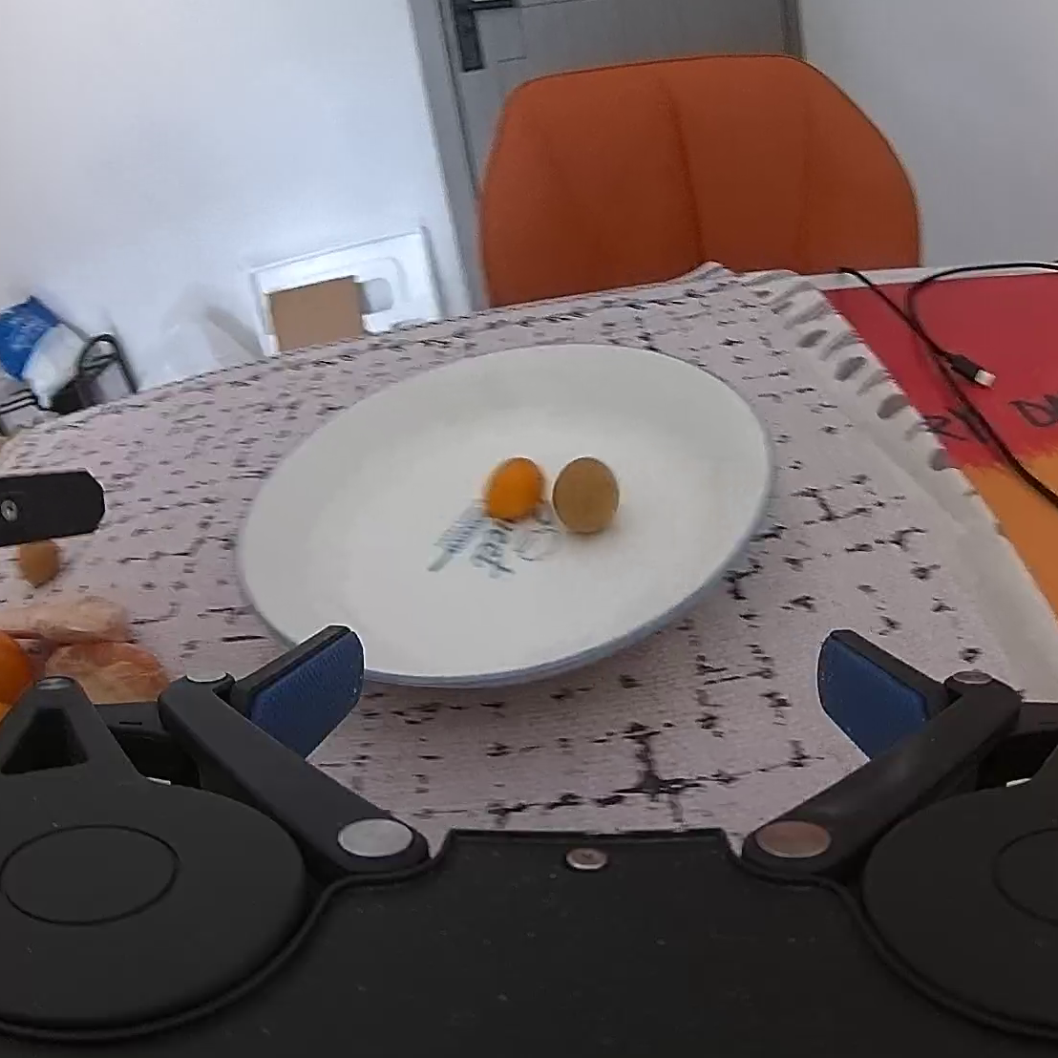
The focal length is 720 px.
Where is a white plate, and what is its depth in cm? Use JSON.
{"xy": [375, 491], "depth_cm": 31.1}
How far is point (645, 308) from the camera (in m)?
0.47
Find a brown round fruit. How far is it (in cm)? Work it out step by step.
Position in the image: (585, 495)
Opposite edges: (585, 457), (585, 536)
Size in pixels = 536 − 457 = 79 px
Actual size ≈ 3.0 cm
Depth = focal length × actual size / size in pixels = 720 × 3.0 / 79 = 27.3 cm
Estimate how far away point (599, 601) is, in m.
0.25
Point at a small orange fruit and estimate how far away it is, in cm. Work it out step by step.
Position in the image: (514, 486)
Opposite edges: (511, 522), (517, 457)
Size in pixels = √((517 − 511)² + (522 − 457)²) = 65 px
Actual size ≈ 2.6 cm
Depth = focal length × actual size / size in pixels = 720 × 2.6 / 65 = 28.8 cm
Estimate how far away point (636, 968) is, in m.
0.04
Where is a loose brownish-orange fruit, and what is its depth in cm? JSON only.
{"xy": [36, 562], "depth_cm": 29.2}
